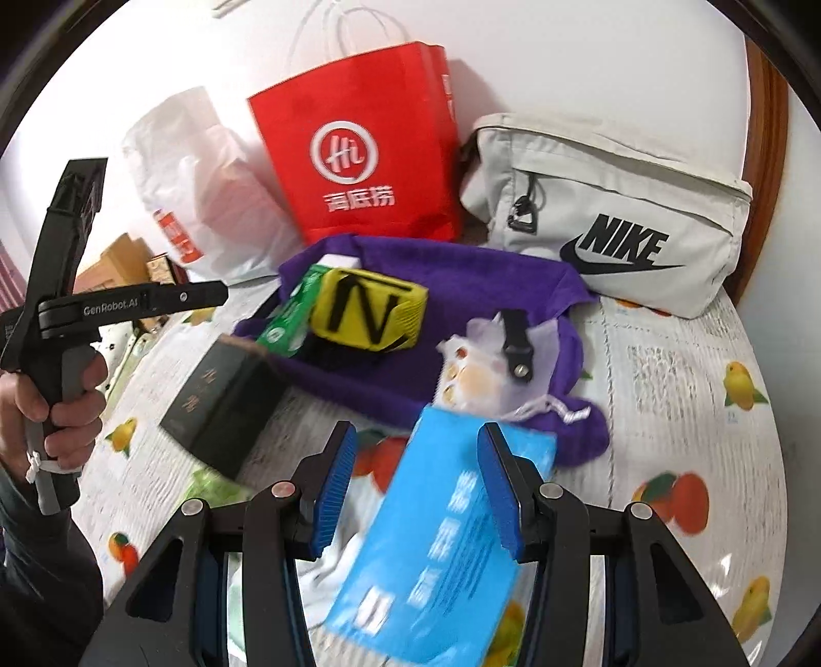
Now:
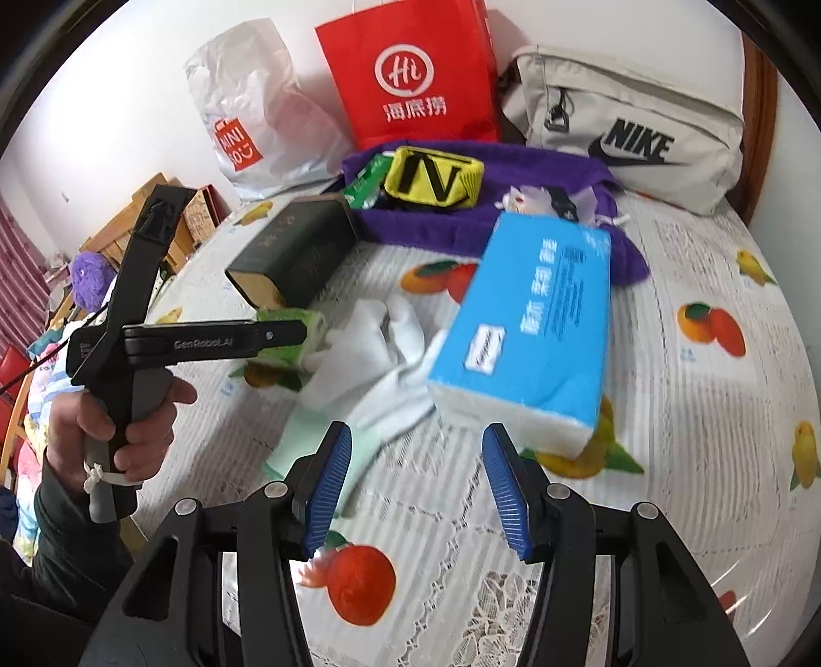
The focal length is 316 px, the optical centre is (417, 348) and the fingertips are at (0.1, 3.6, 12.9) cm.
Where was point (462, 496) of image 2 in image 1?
out of view
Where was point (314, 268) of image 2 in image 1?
[238, 435]
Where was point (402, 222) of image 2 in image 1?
[325, 385]
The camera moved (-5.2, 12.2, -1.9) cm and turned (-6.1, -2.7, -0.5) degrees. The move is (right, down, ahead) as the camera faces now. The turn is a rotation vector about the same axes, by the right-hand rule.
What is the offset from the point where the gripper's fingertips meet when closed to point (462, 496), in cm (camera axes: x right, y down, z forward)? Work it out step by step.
Same point in image 1: out of view, so can't triangulate
Depth by eye ≈ 16.6 cm
Right of the camera ≈ 2.6 cm
Down from the camera ≈ 8.4 cm
From the fingertips = (right, down, depth) - fingertips = (2.6, 8.4, 16.6) - (0.1, 3.6, 12.9) = (2.5, 4.8, 3.7) cm
Between the fingers? no
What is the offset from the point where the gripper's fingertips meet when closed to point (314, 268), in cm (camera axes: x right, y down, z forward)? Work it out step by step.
Same point in image 1: (238, 435)
Lens distortion: too large to triangulate
Depth by eye ≈ 27.6 cm
Right of the camera ≈ -9.5 cm
Down from the camera ≈ -7.4 cm
From the fingertips = (right, down, depth) - fingertips = (-9.5, -7.4, 27.6) - (0.1, 3.6, 12.9) = (-9.6, -11.0, 14.7) cm
Between the fingers? no
